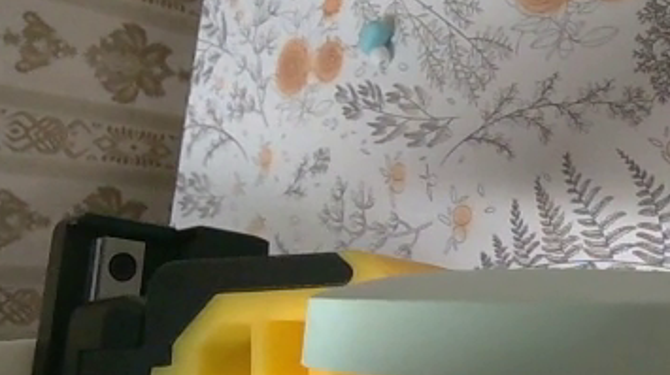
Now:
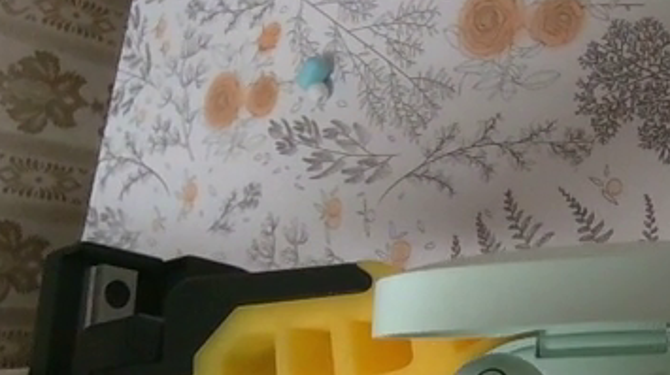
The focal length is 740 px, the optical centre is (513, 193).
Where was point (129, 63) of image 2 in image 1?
[207, 32]
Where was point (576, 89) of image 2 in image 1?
[635, 45]
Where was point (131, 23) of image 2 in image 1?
out of view
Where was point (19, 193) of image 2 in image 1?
[117, 160]
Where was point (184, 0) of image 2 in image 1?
out of view
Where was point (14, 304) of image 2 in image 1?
hidden
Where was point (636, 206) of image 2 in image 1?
out of view
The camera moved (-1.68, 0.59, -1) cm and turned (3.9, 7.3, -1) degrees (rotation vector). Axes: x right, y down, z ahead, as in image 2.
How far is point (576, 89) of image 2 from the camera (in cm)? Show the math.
Same point in image 1: (635, 45)
Lens distortion: small
Corrected for the turn = (635, 45) rotated by (-3.9, -7.3, 1) degrees = (541, 100)
Shift in x = 541 - 576 = -35 px
Pixels from centre = 541 - 513 = 28 px
Depth = (focal length * move right - pixels from centre * move ahead) / shift = (740 * (-1.68) - 28 * (-1)) / (-35) = (-1243.2 - (-28)) / (-35) = -1215.2 / (-35) = 34.7 cm
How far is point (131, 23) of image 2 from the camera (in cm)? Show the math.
Same point in image 1: out of view, so can't triangulate
Depth: about 57.5 cm
